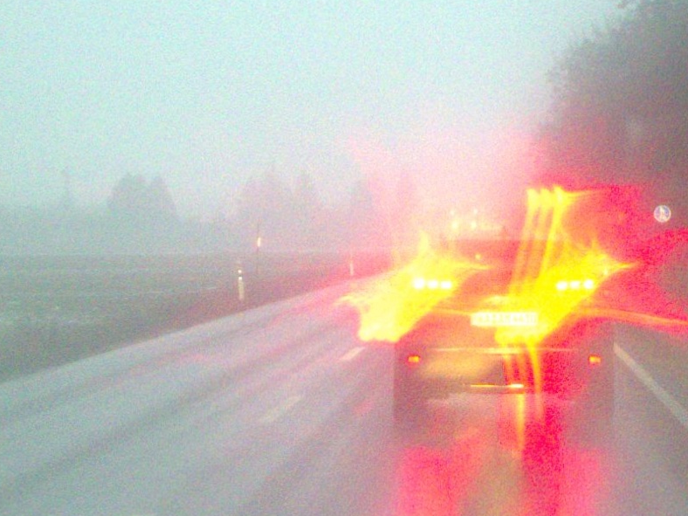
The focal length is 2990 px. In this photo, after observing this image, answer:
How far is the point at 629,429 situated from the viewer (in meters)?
22.6

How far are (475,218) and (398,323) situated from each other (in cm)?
99

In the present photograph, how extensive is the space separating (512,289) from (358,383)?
1367 mm

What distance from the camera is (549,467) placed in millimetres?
22569

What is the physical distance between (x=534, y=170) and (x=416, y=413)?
2033 mm

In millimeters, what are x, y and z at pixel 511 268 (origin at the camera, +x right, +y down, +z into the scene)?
(1262, 80, 22594)

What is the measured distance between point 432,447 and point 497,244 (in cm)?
160

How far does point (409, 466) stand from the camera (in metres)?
22.5

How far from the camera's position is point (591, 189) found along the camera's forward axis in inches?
888

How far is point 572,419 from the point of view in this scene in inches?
888

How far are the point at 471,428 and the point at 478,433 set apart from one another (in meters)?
0.08

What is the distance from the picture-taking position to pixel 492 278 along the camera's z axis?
74.0 ft

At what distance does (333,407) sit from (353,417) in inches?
6.9

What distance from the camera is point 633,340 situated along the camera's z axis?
73.9 ft

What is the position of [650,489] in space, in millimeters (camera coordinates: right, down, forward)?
(2313, 1737, 22492)

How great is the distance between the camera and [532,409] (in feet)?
74.0

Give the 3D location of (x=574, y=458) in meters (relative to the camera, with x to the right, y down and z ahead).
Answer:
(1.75, 1.52, 22.76)

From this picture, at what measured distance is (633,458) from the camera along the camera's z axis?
22507 millimetres
